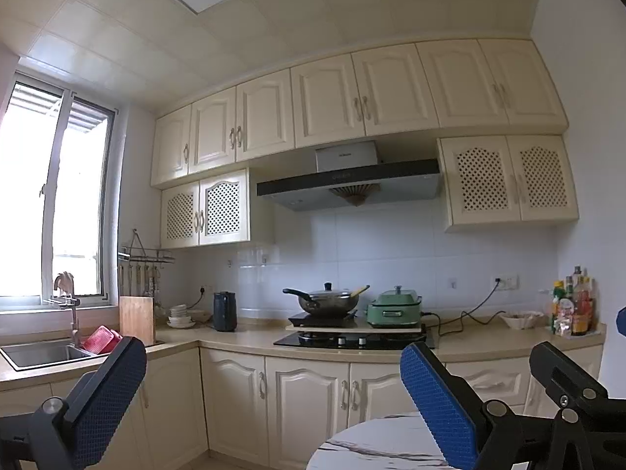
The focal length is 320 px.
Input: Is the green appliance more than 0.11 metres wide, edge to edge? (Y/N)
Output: Y
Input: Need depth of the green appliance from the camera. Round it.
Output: Maybe 1.3 metres.
